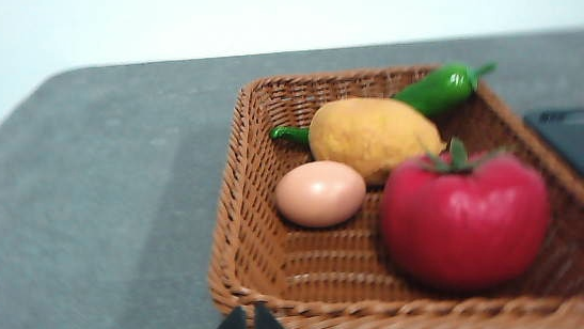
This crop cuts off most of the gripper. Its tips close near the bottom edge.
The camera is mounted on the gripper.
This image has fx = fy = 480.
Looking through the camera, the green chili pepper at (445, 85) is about 367 mm away.
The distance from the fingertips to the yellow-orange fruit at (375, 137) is 232 mm.
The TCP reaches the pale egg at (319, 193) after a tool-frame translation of 42 mm right, 29 mm down and 179 mm forward.
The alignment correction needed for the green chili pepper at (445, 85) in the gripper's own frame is 146 mm right and 25 mm up.
